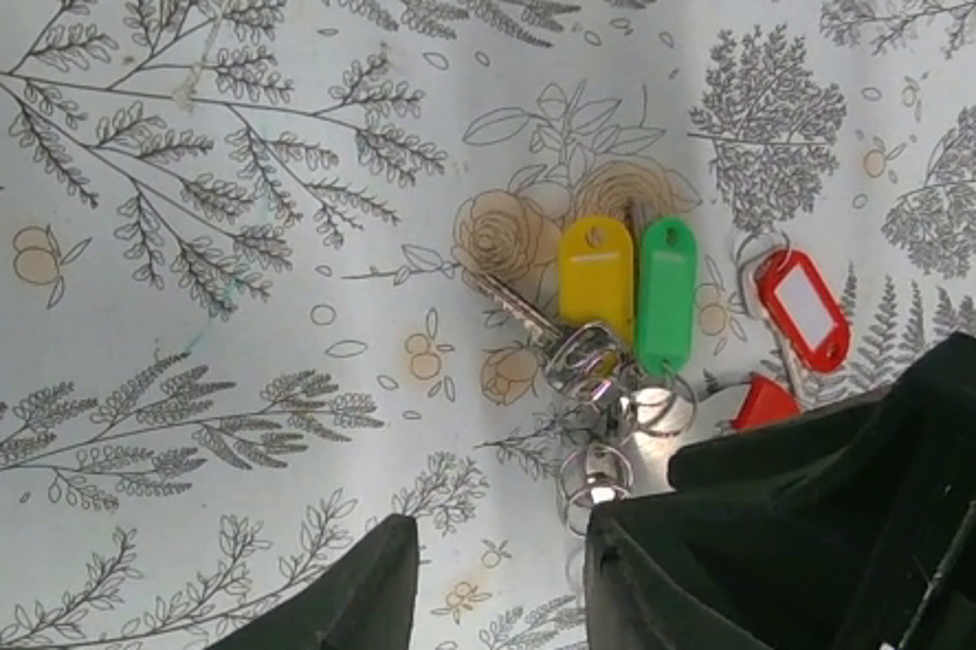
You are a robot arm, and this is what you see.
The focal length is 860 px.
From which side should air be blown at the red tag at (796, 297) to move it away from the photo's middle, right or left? Left
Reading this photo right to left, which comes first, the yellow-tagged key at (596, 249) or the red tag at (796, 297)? The red tag
